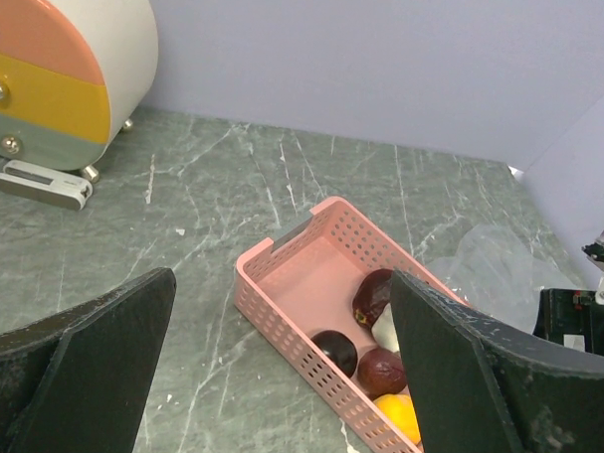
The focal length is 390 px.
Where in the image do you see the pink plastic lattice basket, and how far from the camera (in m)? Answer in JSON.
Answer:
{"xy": [287, 333], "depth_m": 0.431}

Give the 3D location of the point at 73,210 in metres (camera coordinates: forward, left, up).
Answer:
(0.505, 0.301, 0.022)

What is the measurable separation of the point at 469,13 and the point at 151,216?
60.0 centimetres

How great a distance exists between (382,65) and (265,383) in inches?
22.34

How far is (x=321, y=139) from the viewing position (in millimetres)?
786

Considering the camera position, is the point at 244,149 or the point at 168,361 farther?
the point at 244,149

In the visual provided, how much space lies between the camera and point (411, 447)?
0.369m

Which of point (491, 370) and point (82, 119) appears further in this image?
point (82, 119)

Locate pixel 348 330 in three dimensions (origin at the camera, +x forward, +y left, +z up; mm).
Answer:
(522, -63, -140)

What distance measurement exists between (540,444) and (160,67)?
69.3 cm

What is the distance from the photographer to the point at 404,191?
766 millimetres

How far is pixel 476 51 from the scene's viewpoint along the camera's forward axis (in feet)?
2.317

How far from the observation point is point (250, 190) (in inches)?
24.93

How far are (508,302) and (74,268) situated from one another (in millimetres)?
664

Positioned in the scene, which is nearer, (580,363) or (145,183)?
(580,363)

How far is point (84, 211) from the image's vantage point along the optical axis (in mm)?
510

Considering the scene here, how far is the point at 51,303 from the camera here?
42.4 centimetres

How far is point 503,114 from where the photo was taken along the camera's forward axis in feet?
2.768
